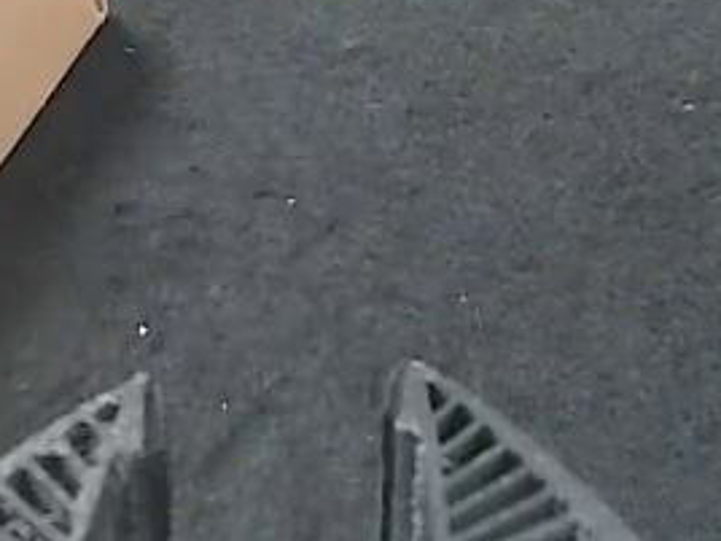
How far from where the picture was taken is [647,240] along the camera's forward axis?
28.1 centimetres

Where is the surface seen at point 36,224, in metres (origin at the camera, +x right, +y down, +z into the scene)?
(-0.084, -0.012, 0.307)

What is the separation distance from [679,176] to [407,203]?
0.207 ft

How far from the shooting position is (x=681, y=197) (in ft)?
0.94

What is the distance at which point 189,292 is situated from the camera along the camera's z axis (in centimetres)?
28.8

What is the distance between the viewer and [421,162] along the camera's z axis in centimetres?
30.2

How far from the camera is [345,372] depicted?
0.27 meters

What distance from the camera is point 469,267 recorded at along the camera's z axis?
282mm

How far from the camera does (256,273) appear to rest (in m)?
0.29

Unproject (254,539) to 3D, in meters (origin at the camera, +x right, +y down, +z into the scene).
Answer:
(-0.022, 0.055, 0.249)

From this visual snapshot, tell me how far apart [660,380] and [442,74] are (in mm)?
103

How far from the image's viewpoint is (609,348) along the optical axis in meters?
0.27

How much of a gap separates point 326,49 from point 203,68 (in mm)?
35

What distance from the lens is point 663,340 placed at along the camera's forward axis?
0.871 ft

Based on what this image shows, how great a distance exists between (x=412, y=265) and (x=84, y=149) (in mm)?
99

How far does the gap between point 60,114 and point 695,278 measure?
6.75 inches

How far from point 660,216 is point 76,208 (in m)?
0.14

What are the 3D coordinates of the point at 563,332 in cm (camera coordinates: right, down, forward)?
(4.4, 1.3, 27.0)
